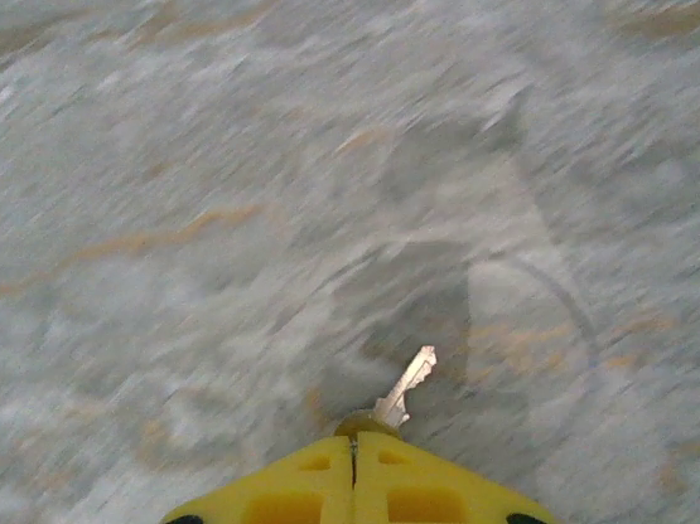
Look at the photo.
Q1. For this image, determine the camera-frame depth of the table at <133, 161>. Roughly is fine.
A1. About 0.11 meters.

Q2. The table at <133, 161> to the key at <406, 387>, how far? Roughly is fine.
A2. About 0.08 meters.

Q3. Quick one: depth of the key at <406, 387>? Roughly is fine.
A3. About 0.10 meters.

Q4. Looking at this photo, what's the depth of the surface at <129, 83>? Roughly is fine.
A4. About 0.11 meters.

